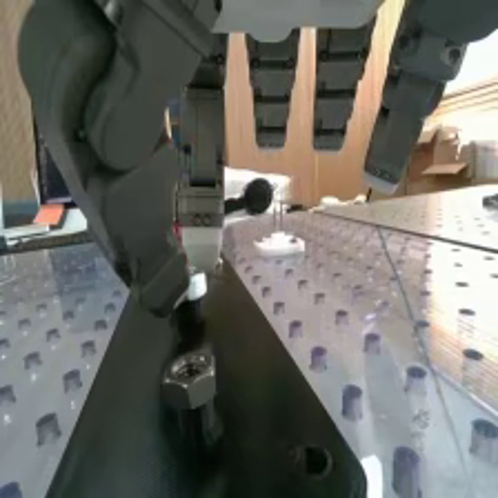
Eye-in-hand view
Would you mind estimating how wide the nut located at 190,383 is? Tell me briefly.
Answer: The nut located at 190,383 measures 0.013 meters across.
